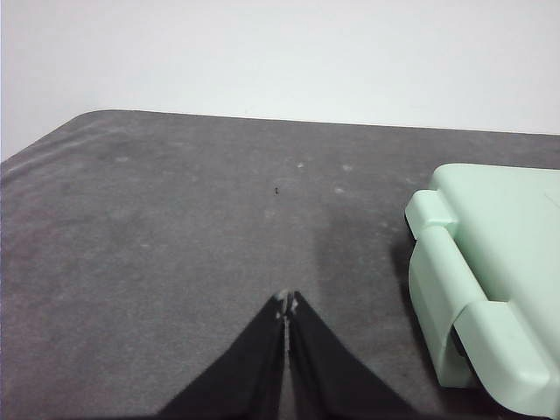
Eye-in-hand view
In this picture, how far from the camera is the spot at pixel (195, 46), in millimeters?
about 643 millimeters

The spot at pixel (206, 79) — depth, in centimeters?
about 66.9 centimeters

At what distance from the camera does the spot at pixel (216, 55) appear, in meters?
about 0.650 meters

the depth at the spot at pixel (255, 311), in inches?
about 11.7 inches

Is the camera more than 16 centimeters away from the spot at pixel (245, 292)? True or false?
true

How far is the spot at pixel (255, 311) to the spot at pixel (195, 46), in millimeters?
about 500 millimeters

